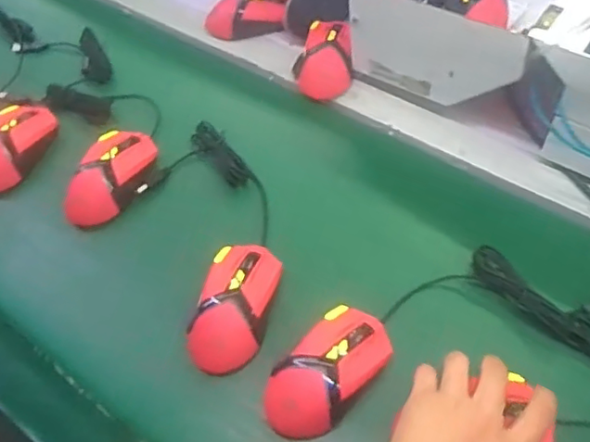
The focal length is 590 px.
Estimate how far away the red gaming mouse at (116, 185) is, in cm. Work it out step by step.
Opposite edges: (137, 132), (80, 228)
Physical size ≈ 12.2 cm
Size in pixels = √((137 − 80)² + (228 − 132)²) = 112 px
Depth = focal length × physical size / size in pixels = 590 × 12.2 / 112 = 64.3 cm
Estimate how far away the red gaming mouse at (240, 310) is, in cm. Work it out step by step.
Opposite edges: (256, 245), (210, 375)
Physical size ≈ 12.7 cm
Size in pixels = √((256 − 210)² + (375 − 245)²) = 138 px
Depth = focal length × physical size / size in pixels = 590 × 12.7 / 138 = 54.3 cm
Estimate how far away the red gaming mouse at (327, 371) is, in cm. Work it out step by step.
Opposite edges: (372, 315), (275, 433)
Physical size ≈ 12.8 cm
Size in pixels = √((372 − 275)² + (433 − 315)²) = 153 px
Depth = focal length × physical size / size in pixels = 590 × 12.8 / 153 = 49.4 cm
